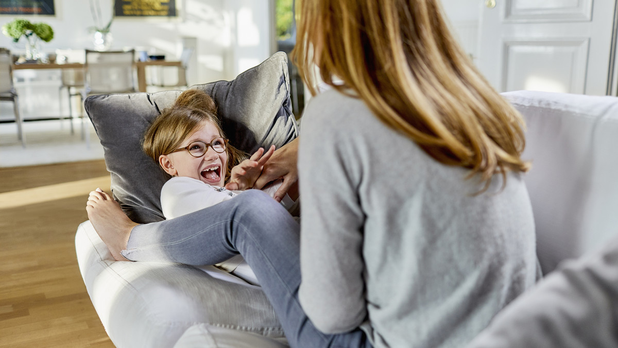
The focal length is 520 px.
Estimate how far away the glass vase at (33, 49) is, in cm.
498.0
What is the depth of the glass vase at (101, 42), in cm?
544.5
